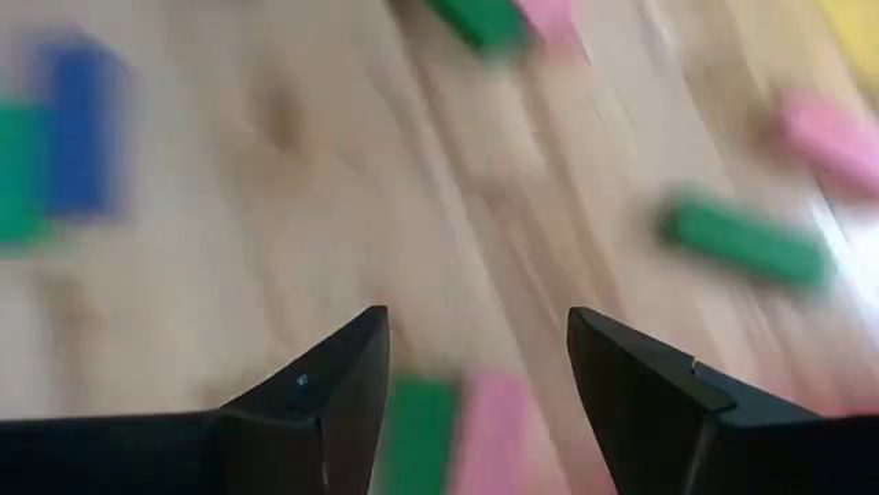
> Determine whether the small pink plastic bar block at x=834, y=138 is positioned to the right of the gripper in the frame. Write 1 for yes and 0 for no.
1
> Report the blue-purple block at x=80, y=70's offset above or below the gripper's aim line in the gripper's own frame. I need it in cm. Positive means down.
-6.0
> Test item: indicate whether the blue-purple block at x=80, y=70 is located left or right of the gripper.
left
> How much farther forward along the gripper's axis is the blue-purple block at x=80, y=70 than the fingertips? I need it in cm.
10.1
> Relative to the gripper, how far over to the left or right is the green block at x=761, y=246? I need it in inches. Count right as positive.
5.1
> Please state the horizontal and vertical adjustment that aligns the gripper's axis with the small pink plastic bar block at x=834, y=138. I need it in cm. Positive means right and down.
[17.1, -3.1]
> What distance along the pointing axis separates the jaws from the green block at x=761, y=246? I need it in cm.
8.9
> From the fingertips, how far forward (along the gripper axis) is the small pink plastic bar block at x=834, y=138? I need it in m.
0.118
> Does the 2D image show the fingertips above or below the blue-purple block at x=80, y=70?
below
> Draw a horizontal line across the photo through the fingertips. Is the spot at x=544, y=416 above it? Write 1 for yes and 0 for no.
0
